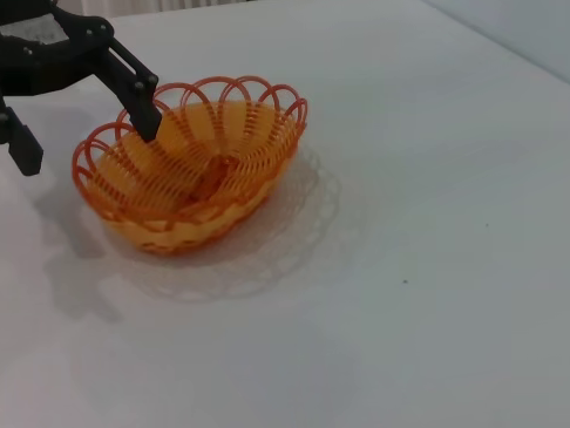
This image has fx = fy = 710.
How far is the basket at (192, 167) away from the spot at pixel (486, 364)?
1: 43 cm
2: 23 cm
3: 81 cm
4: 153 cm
2
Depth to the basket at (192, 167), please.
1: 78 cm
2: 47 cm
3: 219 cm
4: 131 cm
2
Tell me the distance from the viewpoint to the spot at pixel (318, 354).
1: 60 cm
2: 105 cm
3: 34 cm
3
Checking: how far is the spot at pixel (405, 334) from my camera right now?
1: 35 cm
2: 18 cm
1
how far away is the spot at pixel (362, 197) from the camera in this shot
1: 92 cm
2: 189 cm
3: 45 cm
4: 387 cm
3
